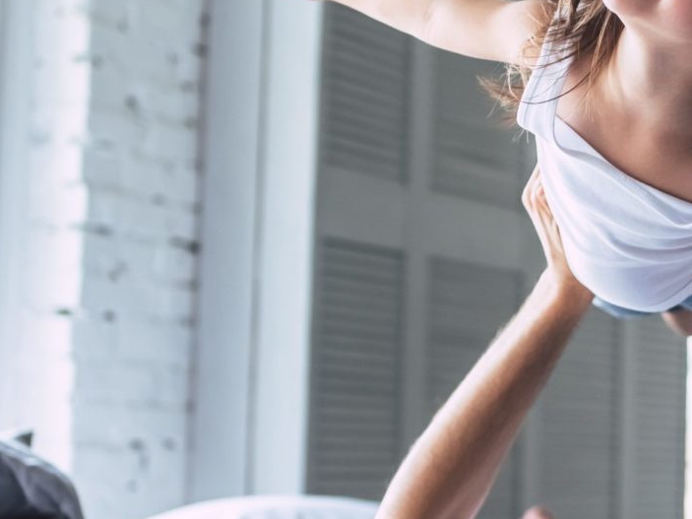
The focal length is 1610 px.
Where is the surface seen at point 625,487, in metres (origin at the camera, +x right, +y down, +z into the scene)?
(0.67, 0.54, 3.84)

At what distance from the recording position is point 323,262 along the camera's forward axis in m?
3.09

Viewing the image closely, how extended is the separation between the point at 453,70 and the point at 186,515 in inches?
48.8

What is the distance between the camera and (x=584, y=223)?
1603mm

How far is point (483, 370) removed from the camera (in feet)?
5.63

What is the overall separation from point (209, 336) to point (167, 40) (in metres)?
0.60

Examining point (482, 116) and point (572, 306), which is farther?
point (482, 116)

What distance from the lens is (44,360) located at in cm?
306

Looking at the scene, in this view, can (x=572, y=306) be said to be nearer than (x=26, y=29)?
Yes

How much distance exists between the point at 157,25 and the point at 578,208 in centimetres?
178

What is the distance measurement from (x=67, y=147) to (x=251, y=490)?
745 millimetres

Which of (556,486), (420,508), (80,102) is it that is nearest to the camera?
(420,508)

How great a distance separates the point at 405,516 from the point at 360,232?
1576 mm

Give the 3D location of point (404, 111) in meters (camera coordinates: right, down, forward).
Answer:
(0.12, -0.30, 3.29)

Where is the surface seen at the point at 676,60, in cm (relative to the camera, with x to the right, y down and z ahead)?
(32, -19, 154)

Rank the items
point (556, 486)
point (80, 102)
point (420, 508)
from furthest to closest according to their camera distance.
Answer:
point (556, 486), point (80, 102), point (420, 508)

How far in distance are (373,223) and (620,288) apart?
158 cm

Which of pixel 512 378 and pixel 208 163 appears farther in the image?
pixel 208 163

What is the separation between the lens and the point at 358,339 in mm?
3165

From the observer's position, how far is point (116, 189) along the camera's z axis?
312 centimetres

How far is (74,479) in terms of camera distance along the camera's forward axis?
3.04m

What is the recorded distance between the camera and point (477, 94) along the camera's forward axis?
348 cm

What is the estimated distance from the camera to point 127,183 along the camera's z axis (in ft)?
10.3
